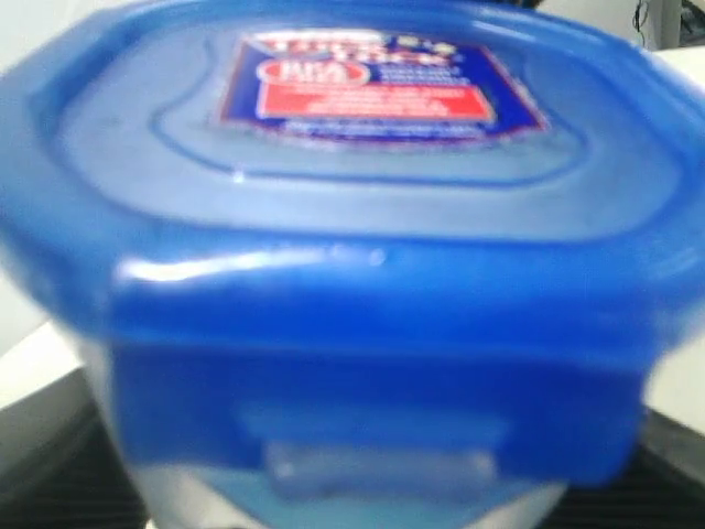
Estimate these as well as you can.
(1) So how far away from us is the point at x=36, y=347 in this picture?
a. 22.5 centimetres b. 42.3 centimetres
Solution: b
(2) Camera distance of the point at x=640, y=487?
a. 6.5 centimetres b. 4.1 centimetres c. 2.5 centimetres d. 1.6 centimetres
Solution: a
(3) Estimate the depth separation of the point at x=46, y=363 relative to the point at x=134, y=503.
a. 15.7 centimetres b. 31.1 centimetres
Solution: b
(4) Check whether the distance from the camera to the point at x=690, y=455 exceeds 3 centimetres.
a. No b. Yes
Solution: b
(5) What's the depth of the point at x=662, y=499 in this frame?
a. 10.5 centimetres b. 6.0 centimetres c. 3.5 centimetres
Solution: b
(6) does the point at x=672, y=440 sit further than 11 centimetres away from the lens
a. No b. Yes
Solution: a
